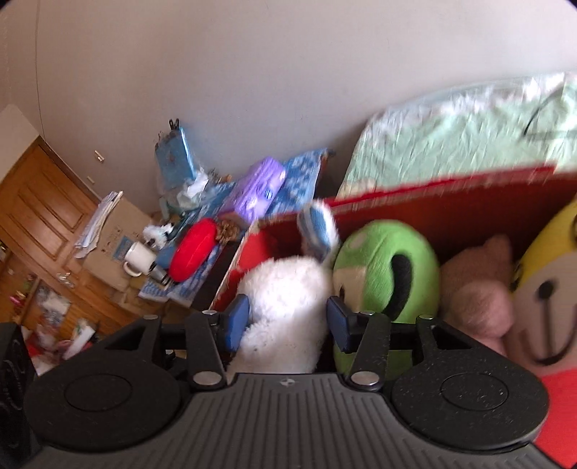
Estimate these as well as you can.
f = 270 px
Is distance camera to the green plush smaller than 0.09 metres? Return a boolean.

false

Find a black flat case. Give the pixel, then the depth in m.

not found

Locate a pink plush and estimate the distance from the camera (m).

476,289, 0.10 metres

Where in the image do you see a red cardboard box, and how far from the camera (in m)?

433,188, 0.15 metres

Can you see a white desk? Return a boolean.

false

